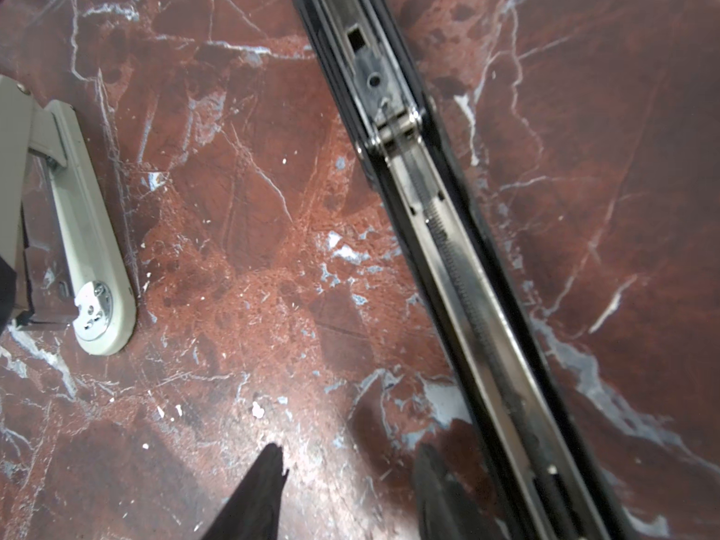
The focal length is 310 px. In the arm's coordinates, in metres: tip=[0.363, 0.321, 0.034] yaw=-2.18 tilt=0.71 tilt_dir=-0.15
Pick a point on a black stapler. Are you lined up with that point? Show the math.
Black stapler: at (466, 268)
Where the gripper would land if it went straight down: (363, 435)
Offset right in the picture ≈ 0.039 m
Offset up in the picture ≈ 0.051 m
Picture right, in the arm's axes = (cos(yaw), sin(yaw)) = (cos(-2.18), sin(-2.18)) = (-0.572, -0.820)
Picture up, in the arm's axes = (-sin(yaw), cos(yaw)) = (0.820, -0.572)
Move = offset right · picture right + offset up · picture up = 0.039 · (-0.572, -0.820) + 0.051 · (0.820, -0.572) = (0.020, -0.061) m
Goal = tip + move = (0.363, 0.321) + (0.020, -0.061) = (0.383, 0.260) m
Distance to move = √(0.020² + (-0.061)²) = 0.064 m
Lined up (within 0.02 m)? 0.064 ≥ 0.02, so no
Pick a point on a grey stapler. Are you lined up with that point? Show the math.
Grey stapler: at (74, 229)
Where the gripper would land if it went straight down: (363, 435)
Offset right in the picture ≈ -0.155 m
Offset up in the picture ≈ 0.086 m
Picture right, in the arm's axes = (cos(yaw), sin(yaw)) = (cos(-2.18), sin(-2.18)) = (-0.572, -0.820)
Picture up, in the arm's axes = (-sin(yaw), cos(yaw)) = (0.820, -0.572)
Move = offset right · picture right + offset up · picture up = -0.155 · (-0.572, -0.820) + 0.086 · (0.820, -0.572) = (0.159, 0.078) m
Goal = tip + move = (0.363, 0.321) + (0.159, 0.078) = (0.522, 0.399) m
Distance to move = √(0.159² + 0.078²) = 0.177 m
Lined up (within 0.02 m)? 0.177 ≥ 0.02, so no
